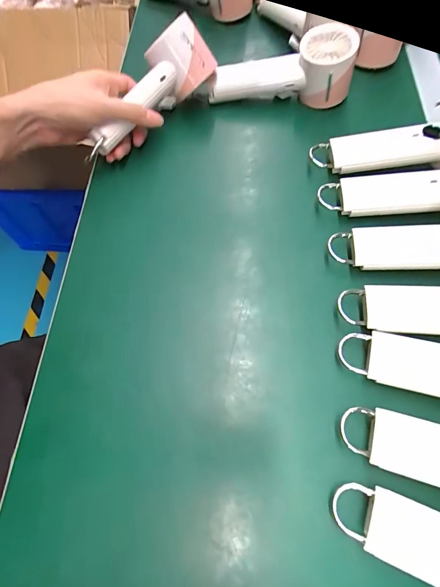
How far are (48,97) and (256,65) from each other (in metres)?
0.248

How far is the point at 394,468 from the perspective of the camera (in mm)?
240

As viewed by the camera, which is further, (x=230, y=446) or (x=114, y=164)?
(x=114, y=164)

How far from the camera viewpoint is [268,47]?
1.954ft

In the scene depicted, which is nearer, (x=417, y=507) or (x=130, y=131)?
(x=417, y=507)

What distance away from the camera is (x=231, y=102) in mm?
424

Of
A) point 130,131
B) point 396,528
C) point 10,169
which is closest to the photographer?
point 396,528

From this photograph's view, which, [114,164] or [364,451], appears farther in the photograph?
[114,164]

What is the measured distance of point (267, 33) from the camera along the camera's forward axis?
0.565m

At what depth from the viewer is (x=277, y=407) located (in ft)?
0.902

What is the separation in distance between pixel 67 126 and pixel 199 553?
383mm

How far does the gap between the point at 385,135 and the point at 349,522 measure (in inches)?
14.19

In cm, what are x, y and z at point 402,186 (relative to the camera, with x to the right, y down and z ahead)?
(18.1, -10.6, 32.9)

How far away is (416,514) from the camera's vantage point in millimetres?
224

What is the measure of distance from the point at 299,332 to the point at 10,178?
96.8cm

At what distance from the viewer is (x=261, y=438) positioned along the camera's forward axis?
0.884 ft

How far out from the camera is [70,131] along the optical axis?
0.327 meters

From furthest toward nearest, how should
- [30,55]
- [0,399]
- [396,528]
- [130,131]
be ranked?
[30,55]
[130,131]
[0,399]
[396,528]

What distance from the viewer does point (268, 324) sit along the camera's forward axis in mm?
309

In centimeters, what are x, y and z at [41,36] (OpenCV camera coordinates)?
(-27.1, -39.0, 50.4)

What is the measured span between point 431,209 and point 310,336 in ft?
0.583

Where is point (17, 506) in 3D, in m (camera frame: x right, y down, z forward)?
(-0.150, 0.157, 0.245)

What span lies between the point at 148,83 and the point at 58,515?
43.1 centimetres
